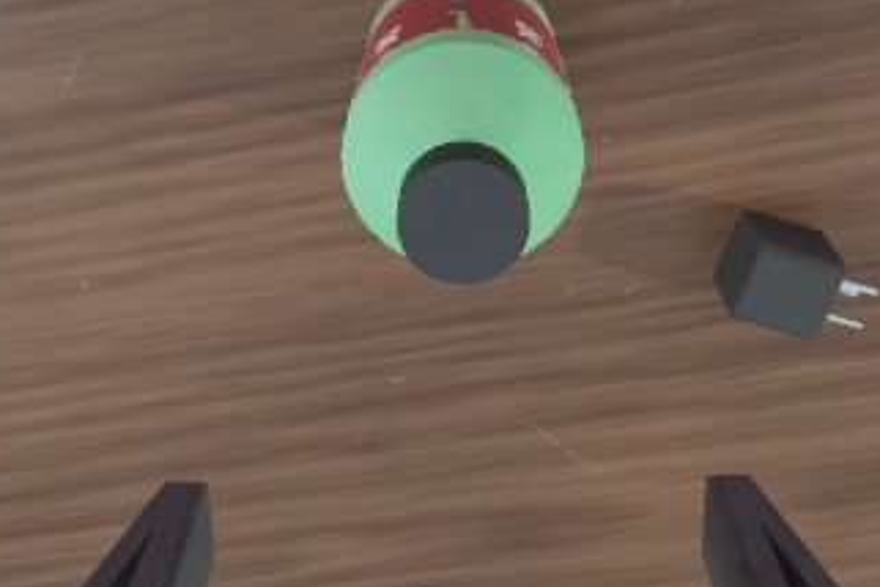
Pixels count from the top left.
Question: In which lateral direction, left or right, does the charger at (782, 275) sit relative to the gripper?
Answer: right

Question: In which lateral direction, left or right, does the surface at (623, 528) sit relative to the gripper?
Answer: right

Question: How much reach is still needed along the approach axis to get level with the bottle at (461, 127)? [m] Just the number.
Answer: 0.129

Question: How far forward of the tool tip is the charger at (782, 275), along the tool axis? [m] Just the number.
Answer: 0.213

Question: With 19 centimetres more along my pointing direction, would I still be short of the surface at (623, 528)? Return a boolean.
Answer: true

